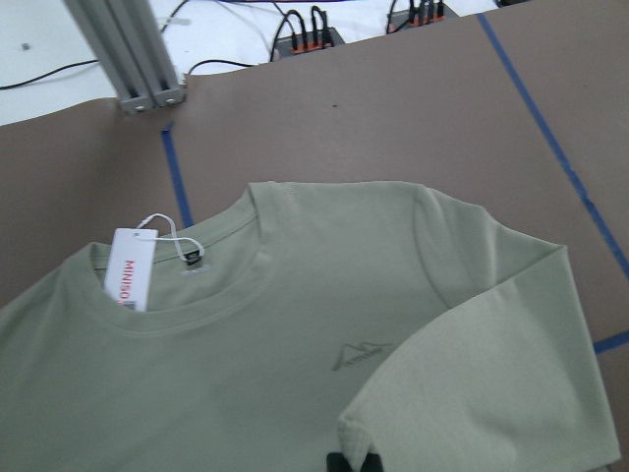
Q: In terms of distance to the camera, which is greater: the surface at (x=543, y=388) or the surface at (x=502, y=172)?
A: The surface at (x=502, y=172).
Q: I wonder if the surface at (x=488, y=71) is further away from the camera than the surface at (x=234, y=433). Reply YES or NO.
A: YES.
Q: What's the distance between the surface at (x=14, y=348) and the surface at (x=479, y=285) in cm? Roughly is fine. Say it as you would aloud.
A: Forty-three centimetres.
